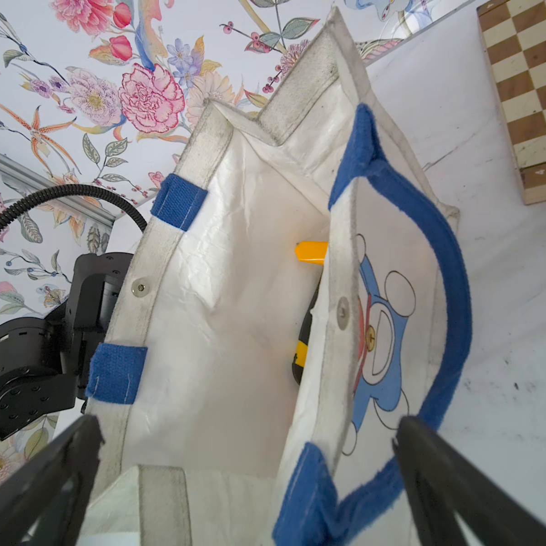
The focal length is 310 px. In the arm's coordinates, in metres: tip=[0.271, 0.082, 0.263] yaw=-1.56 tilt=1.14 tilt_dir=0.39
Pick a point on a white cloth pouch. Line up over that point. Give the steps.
White cloth pouch: pixel (234, 308)
Going straight down, the gripper lands at: (318, 442)
Error right in the picture ≈ -0.125 m
Error up in the picture ≈ 0.117 m
Picture right, in the arm's axes = (cos(yaw), sin(yaw)) = (cos(-1.56), sin(-1.56)) = (0.011, -1.000)
Picture up, in the arm's axes = (-sin(yaw), cos(yaw)) = (1.000, 0.011)
Move = error right × picture right + error up × picture up = -0.125 × (0.011, -1.000) + 0.117 × (1.000, 0.011) = (0.116, 0.126) m
Goal = tip + move = (0.271, 0.082) + (0.116, 0.126) = (0.387, 0.208) m
Distance to move = √(0.116² + 0.126²) = 0.171 m
Lined up already (within 0.02 m)? 0.171 ≥ 0.02, so no
